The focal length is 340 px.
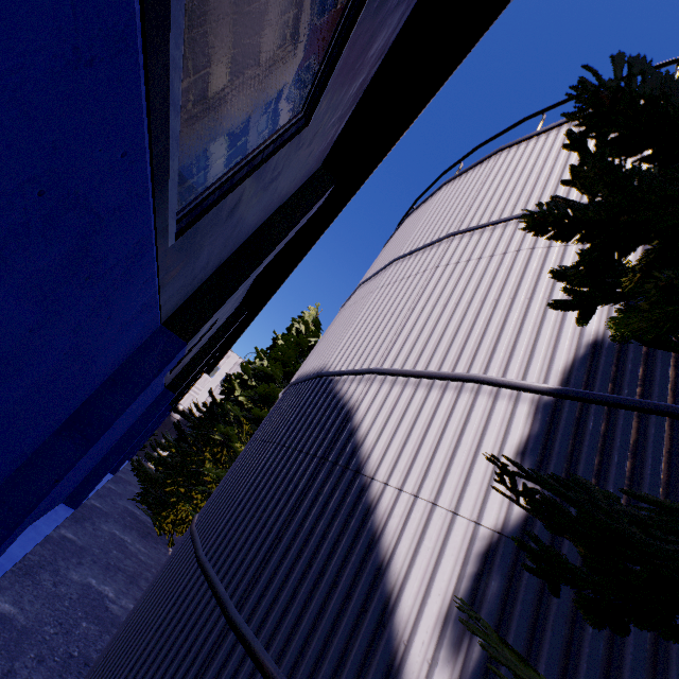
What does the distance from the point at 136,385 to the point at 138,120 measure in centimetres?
436

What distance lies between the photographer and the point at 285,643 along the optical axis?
2891 millimetres

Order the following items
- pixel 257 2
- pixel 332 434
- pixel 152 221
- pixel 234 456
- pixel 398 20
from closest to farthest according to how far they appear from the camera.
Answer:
pixel 257 2
pixel 152 221
pixel 332 434
pixel 398 20
pixel 234 456

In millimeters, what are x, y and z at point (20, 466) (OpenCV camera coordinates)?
(-4127, 1641, 4395)

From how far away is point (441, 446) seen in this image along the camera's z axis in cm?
331

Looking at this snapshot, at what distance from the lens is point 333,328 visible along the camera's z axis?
7.69 m

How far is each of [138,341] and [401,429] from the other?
13.1 ft

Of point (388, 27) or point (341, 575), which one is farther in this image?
point (388, 27)

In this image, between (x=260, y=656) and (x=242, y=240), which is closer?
(x=260, y=656)

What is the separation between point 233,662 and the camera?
3045mm

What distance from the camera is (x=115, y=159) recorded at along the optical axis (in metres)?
1.84

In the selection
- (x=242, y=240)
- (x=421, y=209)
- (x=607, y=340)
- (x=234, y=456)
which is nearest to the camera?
(x=607, y=340)

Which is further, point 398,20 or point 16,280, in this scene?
point 398,20

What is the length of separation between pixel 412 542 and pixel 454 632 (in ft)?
2.05

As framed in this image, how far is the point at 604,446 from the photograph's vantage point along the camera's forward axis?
2670 millimetres

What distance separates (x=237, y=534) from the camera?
14.2 feet

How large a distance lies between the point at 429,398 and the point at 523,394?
0.95 metres

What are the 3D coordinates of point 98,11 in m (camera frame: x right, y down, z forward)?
(-0.87, -1.18, 1.22)

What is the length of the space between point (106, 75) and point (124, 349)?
4.03 metres

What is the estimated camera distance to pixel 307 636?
9.29 feet

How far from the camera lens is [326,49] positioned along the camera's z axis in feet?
11.8

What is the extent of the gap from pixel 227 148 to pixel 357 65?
252 centimetres

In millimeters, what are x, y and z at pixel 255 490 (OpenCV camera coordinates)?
(-1185, 2124, 4770)
